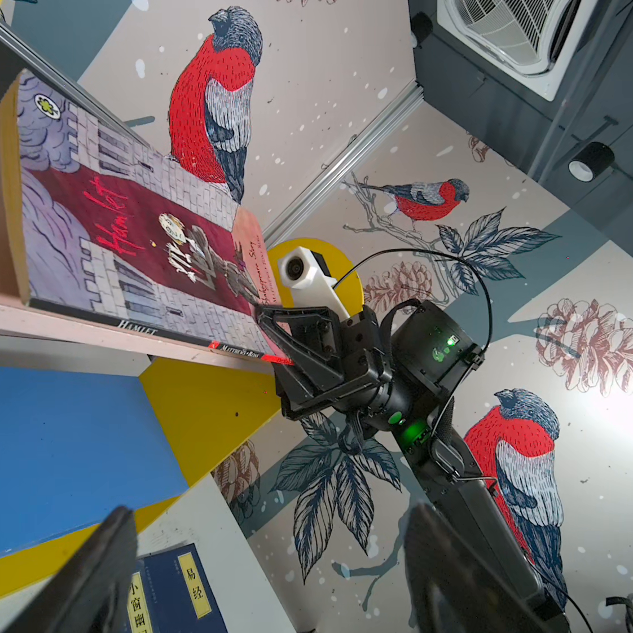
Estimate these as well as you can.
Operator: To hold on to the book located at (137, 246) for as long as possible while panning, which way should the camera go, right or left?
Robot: left
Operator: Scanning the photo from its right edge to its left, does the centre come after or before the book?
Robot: before
